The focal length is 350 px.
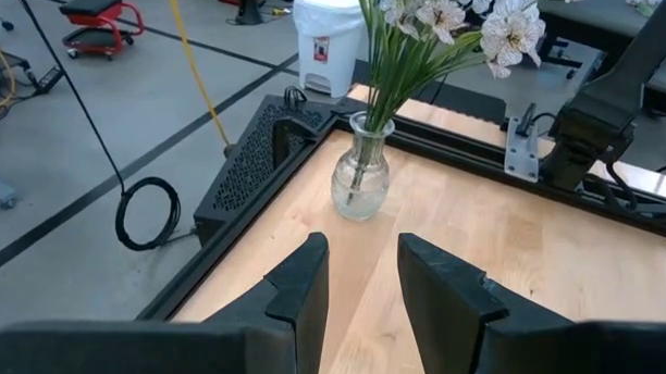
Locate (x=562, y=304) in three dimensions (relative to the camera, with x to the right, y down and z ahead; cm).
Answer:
(26.3, 13.5, 39.8)

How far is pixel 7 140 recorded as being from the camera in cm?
194.0

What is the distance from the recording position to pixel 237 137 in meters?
2.204

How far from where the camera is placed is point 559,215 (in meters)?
0.511

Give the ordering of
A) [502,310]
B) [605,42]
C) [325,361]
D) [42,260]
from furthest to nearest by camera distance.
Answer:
[42,260], [605,42], [325,361], [502,310]

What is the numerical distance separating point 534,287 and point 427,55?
0.994 feet

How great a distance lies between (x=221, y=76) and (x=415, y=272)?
2998mm

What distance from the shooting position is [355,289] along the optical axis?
0.380 meters

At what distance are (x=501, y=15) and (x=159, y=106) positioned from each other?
2533mm

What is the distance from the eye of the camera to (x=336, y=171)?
439mm

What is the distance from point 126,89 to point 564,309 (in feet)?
9.343

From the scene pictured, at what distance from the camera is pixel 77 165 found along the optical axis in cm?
184.6

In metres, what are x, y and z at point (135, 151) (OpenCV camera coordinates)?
(-1.127, -0.202, 2.002)

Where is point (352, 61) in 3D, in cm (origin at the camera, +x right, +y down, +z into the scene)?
(13.4, -88.4, 249.4)

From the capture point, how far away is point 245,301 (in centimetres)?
6.5

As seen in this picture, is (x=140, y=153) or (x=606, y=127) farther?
(x=140, y=153)

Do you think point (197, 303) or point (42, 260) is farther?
point (42, 260)

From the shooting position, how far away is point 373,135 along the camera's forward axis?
380 millimetres

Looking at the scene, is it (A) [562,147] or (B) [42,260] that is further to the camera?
(B) [42,260]

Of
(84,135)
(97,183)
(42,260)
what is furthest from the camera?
(84,135)

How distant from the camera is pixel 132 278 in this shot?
138.6 cm

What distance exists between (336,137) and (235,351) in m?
0.574

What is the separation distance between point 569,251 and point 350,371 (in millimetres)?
340
